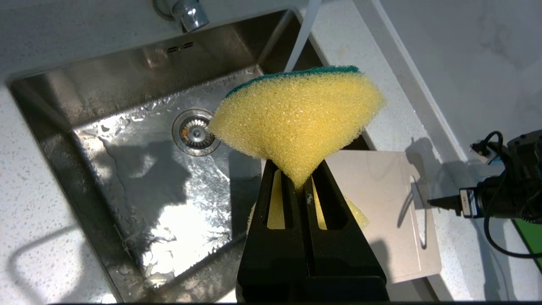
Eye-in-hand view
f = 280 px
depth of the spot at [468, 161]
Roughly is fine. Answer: Roughly 21 in.
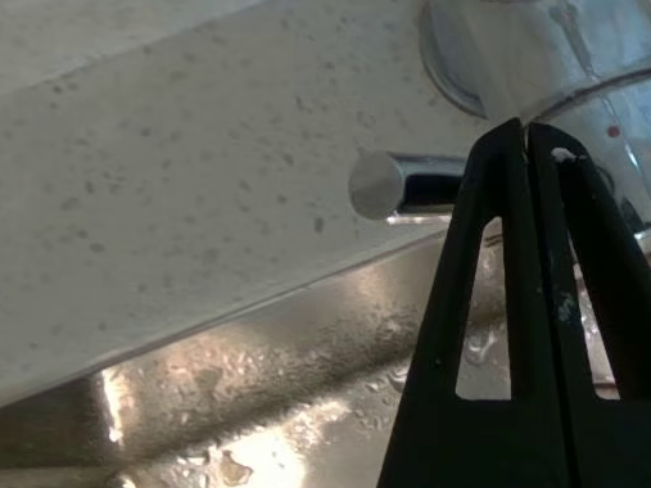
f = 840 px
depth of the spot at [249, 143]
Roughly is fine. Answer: Roughly 10 in.
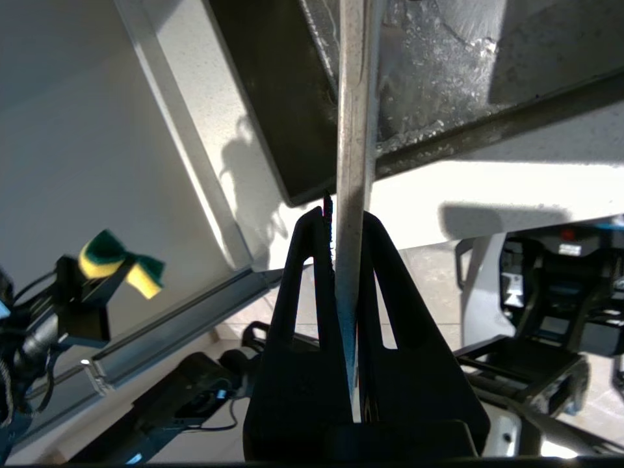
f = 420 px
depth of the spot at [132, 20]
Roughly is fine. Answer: Roughly 32 in.
